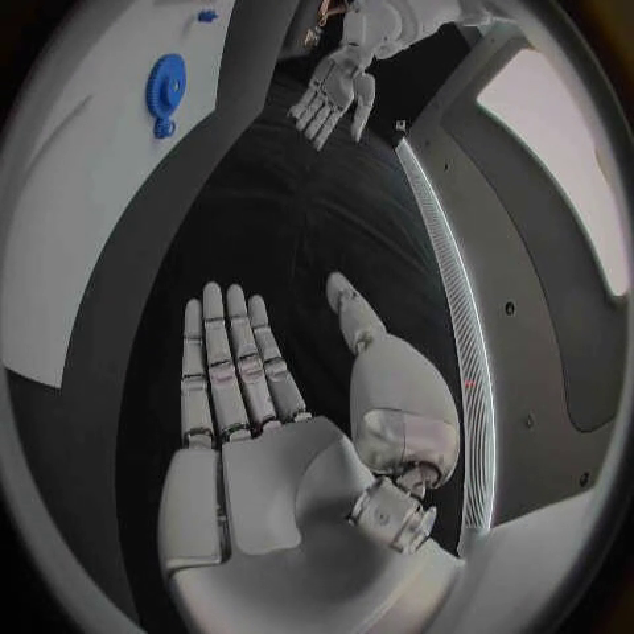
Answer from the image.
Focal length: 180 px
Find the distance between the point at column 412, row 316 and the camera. 95.8 cm
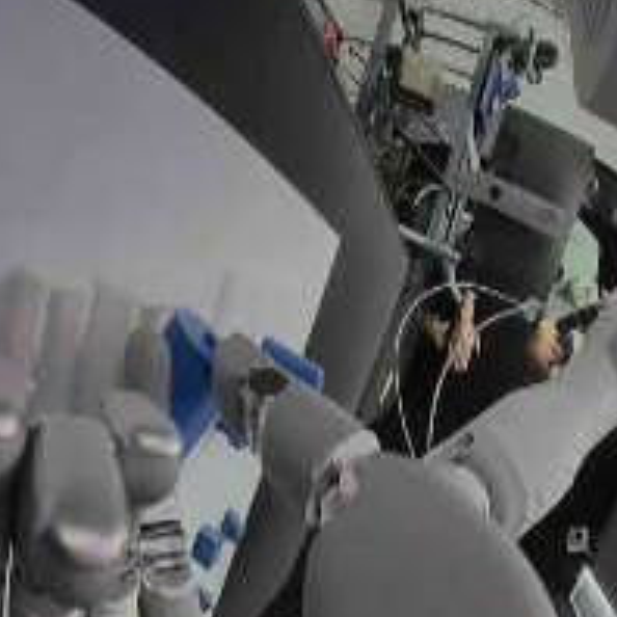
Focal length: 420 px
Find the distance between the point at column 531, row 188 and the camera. 133.0 cm
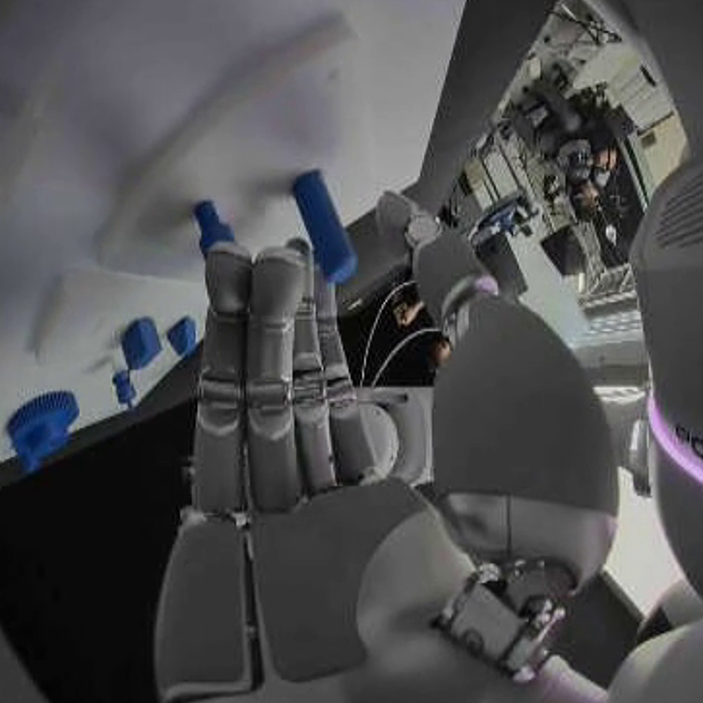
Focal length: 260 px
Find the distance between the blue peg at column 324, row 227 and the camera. 10.8 cm
